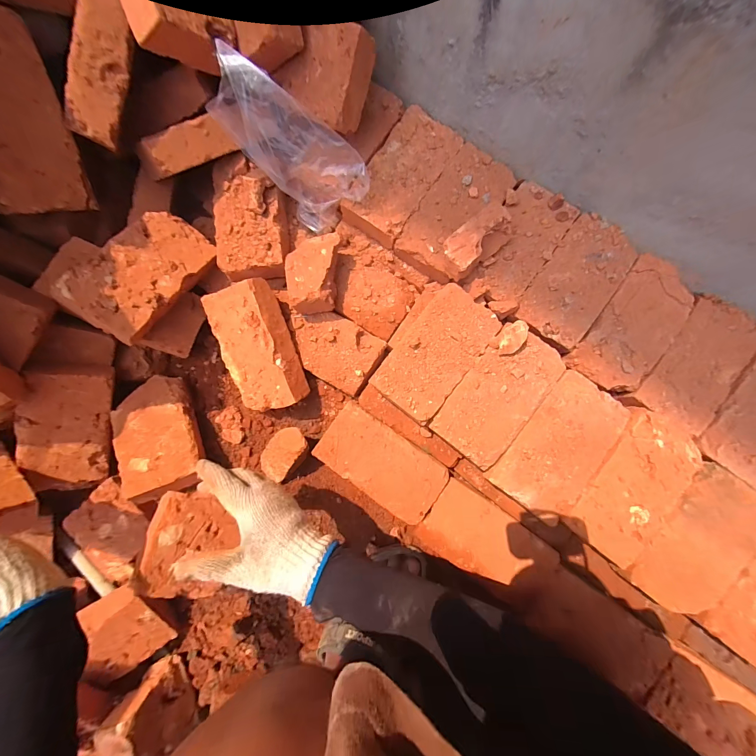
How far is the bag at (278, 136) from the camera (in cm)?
47.3
